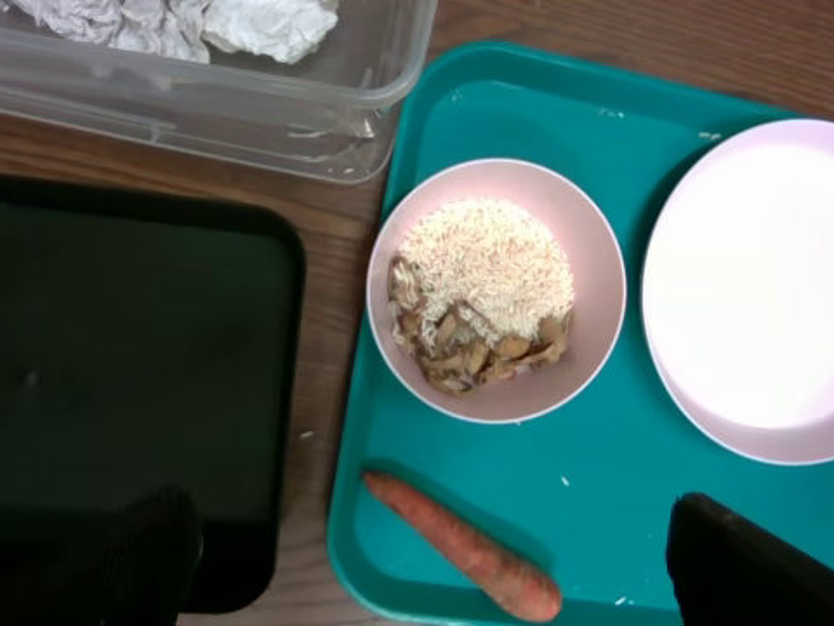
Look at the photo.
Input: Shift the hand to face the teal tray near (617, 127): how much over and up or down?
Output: 0.099 meters right; 0.028 meters up
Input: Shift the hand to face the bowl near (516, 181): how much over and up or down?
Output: 0.038 meters right; 0.011 meters up
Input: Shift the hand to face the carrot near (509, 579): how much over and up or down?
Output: 0.038 meters right; 0.175 meters down
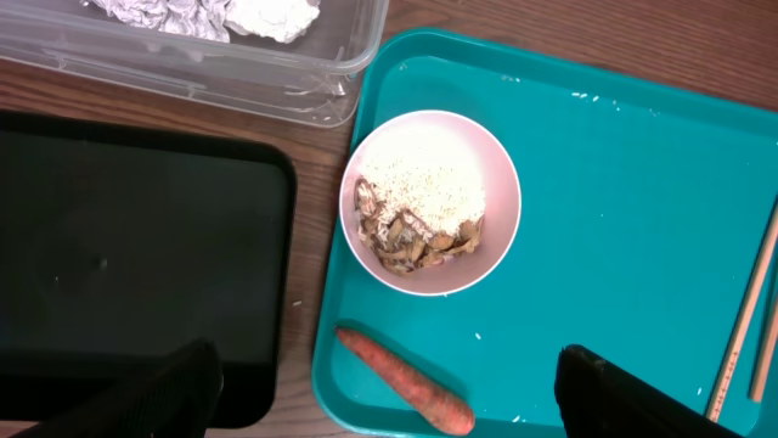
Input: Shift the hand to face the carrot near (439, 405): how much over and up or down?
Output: 0.036 meters right; 0.174 meters down
